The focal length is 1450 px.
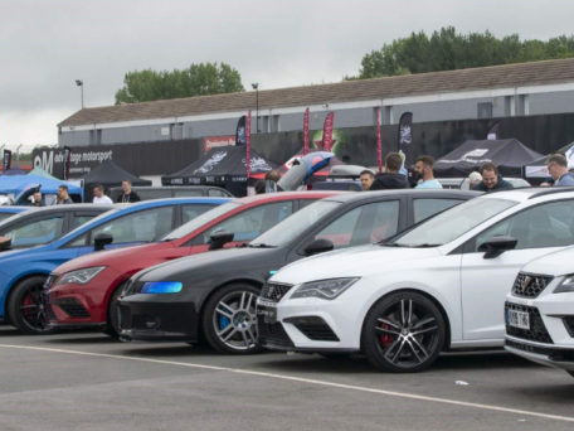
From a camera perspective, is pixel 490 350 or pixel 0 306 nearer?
pixel 490 350

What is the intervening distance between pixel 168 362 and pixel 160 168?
196 ft

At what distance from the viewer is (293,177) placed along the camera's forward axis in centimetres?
2259

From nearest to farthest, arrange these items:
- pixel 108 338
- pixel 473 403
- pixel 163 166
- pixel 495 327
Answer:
1. pixel 473 403
2. pixel 495 327
3. pixel 108 338
4. pixel 163 166

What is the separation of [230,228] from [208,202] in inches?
85.7

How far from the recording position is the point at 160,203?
18.2m

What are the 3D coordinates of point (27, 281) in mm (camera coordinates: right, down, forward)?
(-3237, 823, 18007)

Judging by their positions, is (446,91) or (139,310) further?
(446,91)

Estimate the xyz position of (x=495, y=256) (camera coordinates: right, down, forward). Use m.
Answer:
(1.83, 0.36, 12.69)

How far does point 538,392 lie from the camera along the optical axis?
1132 centimetres

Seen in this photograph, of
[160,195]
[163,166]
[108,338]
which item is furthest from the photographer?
[163,166]

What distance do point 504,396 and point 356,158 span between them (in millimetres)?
53821

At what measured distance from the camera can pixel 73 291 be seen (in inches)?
630

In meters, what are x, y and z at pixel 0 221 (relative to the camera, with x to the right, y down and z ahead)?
(-4.12, 0.08, 20.81)

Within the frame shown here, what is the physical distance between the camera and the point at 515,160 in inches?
1539

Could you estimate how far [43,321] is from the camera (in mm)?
17947

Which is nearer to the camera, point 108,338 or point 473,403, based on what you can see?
point 473,403

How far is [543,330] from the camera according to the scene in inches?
424

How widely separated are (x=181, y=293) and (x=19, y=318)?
4.29 metres

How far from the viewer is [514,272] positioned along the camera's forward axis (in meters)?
12.8

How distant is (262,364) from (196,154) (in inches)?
2270

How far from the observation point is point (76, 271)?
636 inches

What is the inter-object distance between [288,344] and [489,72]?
210ft
